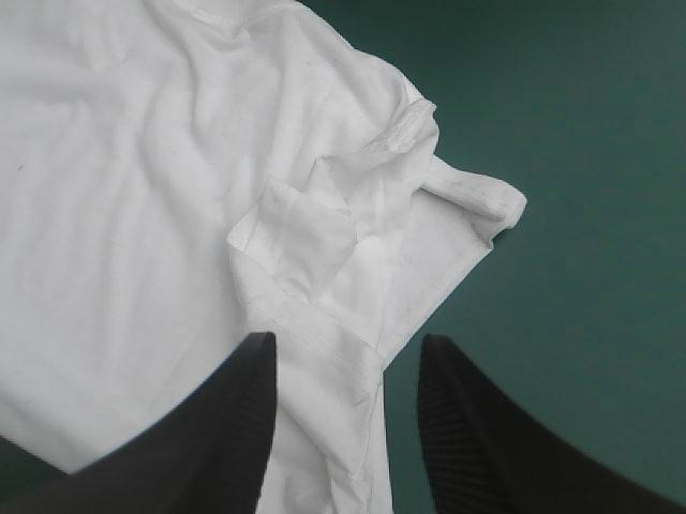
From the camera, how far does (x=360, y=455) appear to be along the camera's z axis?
275mm

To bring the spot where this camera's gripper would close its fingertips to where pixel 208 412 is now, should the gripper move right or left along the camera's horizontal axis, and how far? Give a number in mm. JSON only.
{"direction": "left", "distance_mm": 22}

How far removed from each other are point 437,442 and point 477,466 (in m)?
0.027

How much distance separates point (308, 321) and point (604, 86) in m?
0.275

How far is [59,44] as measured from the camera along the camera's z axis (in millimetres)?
385

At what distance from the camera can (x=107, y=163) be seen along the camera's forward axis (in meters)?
0.356

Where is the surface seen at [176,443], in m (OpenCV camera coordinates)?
(-0.023, 0.030, 0.075)

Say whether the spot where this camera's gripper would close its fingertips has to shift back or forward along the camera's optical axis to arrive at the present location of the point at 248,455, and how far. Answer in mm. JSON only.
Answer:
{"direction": "back", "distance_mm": 29}

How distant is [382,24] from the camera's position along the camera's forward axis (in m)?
0.403

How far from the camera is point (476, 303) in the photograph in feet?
1.094

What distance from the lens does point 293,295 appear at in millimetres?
317

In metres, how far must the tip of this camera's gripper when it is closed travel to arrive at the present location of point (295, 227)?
0.203

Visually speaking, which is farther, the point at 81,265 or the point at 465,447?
the point at 81,265

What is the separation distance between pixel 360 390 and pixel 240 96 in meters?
0.215

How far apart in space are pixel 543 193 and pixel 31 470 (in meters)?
0.353

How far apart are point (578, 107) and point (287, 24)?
218 mm

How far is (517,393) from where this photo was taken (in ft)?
1.037

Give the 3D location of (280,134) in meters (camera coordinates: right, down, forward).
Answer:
(-0.042, -0.067, 0.361)

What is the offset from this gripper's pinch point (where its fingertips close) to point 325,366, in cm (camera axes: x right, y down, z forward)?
(-1.0, 4.4, 17.8)

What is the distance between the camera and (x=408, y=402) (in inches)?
12.35

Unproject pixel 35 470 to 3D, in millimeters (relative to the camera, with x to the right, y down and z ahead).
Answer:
(-170, 133, 297)

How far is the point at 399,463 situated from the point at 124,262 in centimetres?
20.5

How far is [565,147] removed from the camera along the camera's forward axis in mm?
371

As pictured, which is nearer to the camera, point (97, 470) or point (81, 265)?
point (97, 470)
